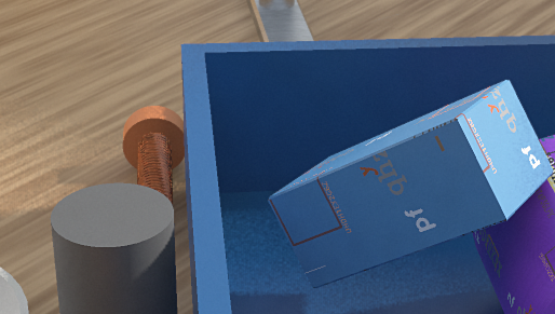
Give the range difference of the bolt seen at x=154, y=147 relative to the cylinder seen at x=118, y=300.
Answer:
Taking the cylinder seen at x=118, y=300 as the reference, the bolt seen at x=154, y=147 is farther away by 15.8 cm.
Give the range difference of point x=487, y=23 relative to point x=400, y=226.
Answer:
Taking point x=400, y=226 as the reference, point x=487, y=23 is farther away by 33.1 cm.
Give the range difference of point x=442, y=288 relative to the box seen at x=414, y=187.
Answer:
Taking the box seen at x=414, y=187 as the reference, point x=442, y=288 is farther away by 8.3 cm.
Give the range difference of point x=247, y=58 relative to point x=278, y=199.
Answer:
Taking point x=278, y=199 as the reference, point x=247, y=58 is farther away by 8.3 cm.
